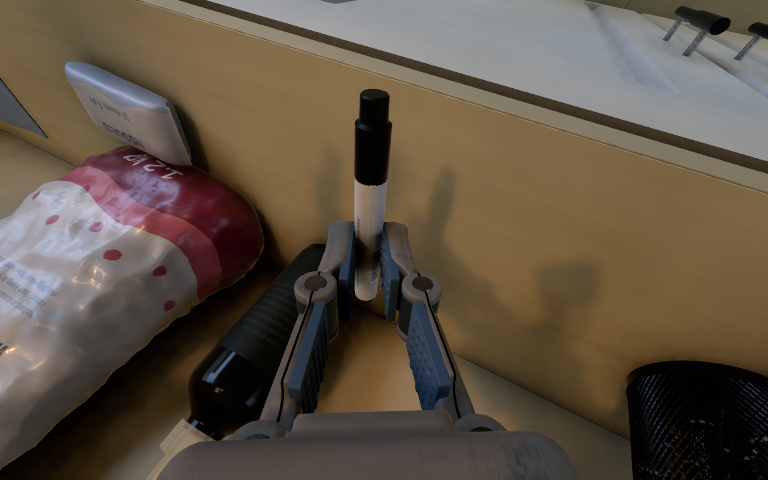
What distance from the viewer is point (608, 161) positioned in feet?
0.421

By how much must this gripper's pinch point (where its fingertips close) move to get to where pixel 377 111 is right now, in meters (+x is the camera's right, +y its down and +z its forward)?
(0.006, -0.051, -0.043)

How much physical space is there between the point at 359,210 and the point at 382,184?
17 millimetres

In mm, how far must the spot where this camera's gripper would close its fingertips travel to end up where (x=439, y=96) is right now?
88

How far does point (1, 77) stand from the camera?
0.331 m

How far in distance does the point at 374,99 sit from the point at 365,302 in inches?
4.62

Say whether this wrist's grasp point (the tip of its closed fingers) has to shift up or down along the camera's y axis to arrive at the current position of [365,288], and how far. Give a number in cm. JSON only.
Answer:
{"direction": "down", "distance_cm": 1.9}

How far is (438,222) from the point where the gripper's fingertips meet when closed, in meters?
0.076

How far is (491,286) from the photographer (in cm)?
21.1

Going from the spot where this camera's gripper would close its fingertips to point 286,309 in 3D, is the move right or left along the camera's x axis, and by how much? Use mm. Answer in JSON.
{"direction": "left", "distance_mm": 66}

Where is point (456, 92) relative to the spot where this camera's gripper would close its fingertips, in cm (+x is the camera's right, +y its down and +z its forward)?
(4.4, -8.2, 0.5)

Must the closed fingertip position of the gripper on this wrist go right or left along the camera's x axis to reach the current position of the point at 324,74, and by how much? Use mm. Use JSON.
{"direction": "left", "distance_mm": 26}

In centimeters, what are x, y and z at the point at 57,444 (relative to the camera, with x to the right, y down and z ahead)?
(-24.5, 15.4, 21.2)

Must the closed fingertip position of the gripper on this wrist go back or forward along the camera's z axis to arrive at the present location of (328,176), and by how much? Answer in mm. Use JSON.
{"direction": "forward", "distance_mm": 74}

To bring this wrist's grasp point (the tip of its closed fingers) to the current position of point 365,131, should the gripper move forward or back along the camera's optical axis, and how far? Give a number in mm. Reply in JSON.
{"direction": "back", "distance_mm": 40}

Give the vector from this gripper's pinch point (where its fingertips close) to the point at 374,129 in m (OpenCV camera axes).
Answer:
(0.004, -0.046, -0.040)

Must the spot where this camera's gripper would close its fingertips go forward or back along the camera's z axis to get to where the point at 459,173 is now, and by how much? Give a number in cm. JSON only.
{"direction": "forward", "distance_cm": 2.7}

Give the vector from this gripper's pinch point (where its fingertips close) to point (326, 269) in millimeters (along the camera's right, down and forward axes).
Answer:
(-14, 3, -28)

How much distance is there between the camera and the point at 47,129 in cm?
37.2
